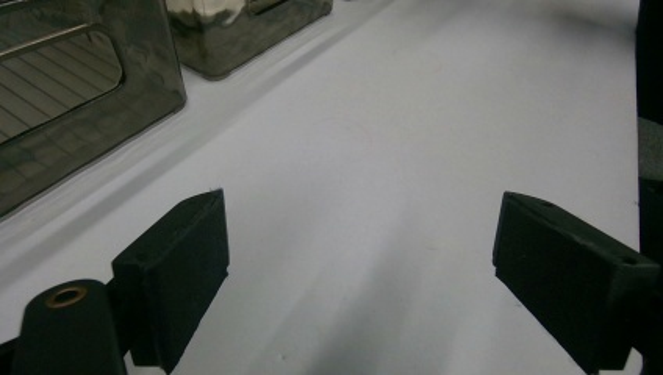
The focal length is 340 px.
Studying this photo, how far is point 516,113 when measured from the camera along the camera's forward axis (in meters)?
0.247

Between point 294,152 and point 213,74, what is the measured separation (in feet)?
0.269

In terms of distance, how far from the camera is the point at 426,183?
7.59 inches

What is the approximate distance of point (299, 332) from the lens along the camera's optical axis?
5.31 inches

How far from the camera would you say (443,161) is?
20.6cm

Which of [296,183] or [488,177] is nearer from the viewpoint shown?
[296,183]

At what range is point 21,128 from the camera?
0.579 feet

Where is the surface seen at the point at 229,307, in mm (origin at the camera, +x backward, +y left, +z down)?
(-138, 42, 48)

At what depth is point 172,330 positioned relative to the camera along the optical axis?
0.069 m

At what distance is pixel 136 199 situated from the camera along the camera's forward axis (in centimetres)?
16.4

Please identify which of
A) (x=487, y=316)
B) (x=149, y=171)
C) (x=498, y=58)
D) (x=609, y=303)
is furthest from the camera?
(x=498, y=58)

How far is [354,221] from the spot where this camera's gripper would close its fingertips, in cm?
5.9

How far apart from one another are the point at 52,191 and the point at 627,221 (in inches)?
12.04

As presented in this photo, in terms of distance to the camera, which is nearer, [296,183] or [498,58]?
[296,183]

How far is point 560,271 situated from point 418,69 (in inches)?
8.87

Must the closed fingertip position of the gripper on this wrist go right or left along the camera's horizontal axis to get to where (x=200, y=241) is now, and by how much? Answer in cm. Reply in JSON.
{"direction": "left", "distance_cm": 4.0}

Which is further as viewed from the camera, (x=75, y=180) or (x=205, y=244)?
(x=75, y=180)

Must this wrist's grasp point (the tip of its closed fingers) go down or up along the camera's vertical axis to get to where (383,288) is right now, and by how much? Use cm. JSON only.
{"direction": "down", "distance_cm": 3.7}

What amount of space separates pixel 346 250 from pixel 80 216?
4.86 inches

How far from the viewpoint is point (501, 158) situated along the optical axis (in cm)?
21.4

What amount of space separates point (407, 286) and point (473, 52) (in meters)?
0.234

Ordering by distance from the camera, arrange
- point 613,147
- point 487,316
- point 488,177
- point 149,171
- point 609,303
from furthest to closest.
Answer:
point 613,147 > point 488,177 > point 149,171 > point 487,316 > point 609,303

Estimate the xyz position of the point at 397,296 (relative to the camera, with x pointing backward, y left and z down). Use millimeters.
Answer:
(-149, -29, 48)

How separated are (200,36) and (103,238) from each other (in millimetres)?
126

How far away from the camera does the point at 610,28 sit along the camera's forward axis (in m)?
0.362

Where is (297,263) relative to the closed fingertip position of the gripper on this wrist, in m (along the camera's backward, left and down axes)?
(-0.040, 0.025, 0.027)

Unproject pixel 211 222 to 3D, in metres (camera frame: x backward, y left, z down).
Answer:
(-0.086, 0.030, 0.009)
